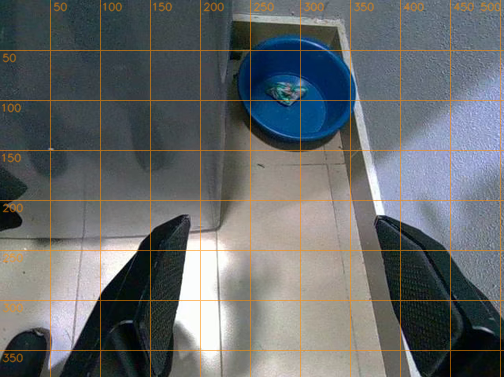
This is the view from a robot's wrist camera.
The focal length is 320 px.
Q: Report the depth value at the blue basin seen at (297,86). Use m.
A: 0.855 m
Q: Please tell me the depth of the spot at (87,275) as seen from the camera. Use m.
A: 0.637 m
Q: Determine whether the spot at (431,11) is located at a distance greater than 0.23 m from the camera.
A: Yes
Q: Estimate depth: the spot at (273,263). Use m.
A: 0.699 m
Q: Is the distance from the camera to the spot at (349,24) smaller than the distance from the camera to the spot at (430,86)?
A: No
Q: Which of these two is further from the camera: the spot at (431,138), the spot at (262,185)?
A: The spot at (262,185)
